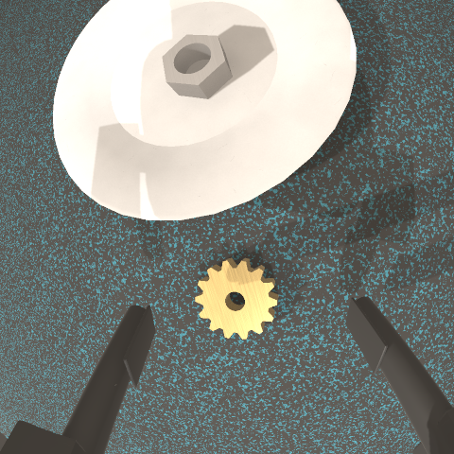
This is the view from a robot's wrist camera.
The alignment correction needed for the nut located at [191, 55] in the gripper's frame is 1.5 inches left and 5.8 inches up.
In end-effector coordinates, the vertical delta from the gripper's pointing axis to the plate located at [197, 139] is 3.4 inches up.
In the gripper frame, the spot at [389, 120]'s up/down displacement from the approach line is 4.1 inches up.
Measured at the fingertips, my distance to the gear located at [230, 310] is 1.0 inches.
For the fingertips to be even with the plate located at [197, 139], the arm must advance 2.5 inches.
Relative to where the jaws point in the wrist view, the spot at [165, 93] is 4.8 inches up.
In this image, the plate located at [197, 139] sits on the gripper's left.
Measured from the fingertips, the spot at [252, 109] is 4.8 inches away.
